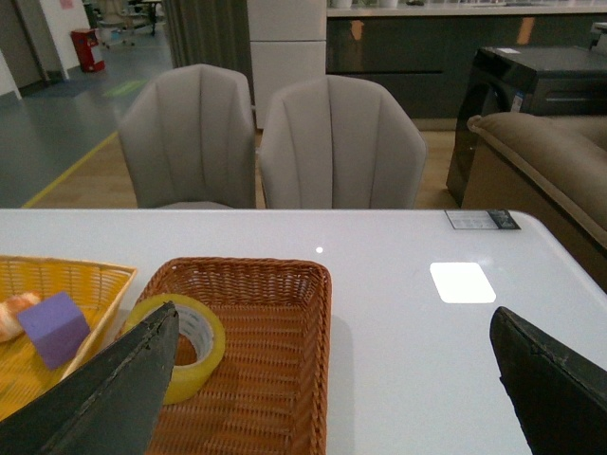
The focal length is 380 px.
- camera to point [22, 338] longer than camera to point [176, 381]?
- yes
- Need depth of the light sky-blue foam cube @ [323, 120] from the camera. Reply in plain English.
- The camera can't see the light sky-blue foam cube from here.
